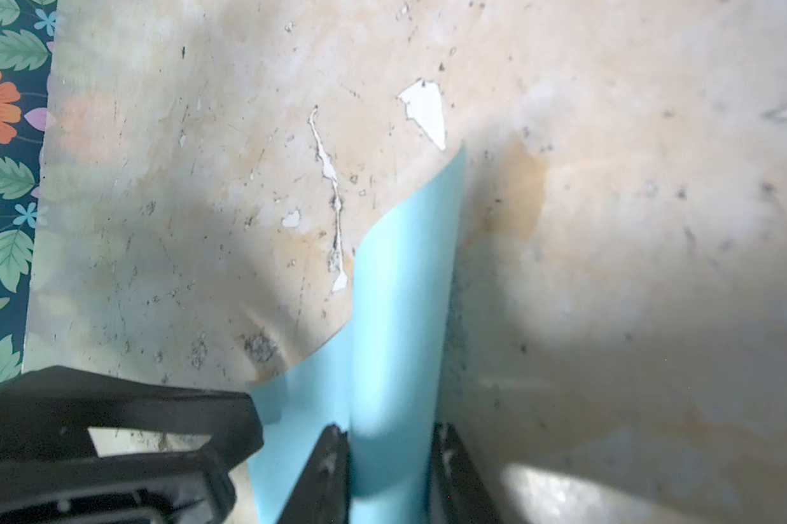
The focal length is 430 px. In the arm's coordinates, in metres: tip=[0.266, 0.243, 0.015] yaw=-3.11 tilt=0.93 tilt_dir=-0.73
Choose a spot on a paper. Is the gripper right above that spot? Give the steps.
Paper: at (366, 381)
Where the gripper would land: (408, 434)
Error right in the picture ~ 0.008 m, ignoring height (the point only appears left of the landing spot because of the viewpoint)
Error up in the picture ~ 0.016 m
Picture right, in the arm's axes = (cos(yaw), sin(yaw)) = (cos(-3.11), sin(-3.11)) = (-1.000, -0.032)
Picture up, in the arm's axes = (-sin(yaw), cos(yaw)) = (0.032, -1.000)
Move = error right * picture right + error up * picture up = 0.008 * (-1.000, -0.032) + 0.016 * (0.032, -1.000) = (-0.007, -0.016) m
New position = tip + move = (0.266, 0.243) + (-0.007, -0.016) = (0.259, 0.227) m
Distance to move = sqrt((-0.007)**2 + (-0.016)**2) = 0.017 m
Lined up (within 0.02 m)? 0.017 < 0.02, so yes
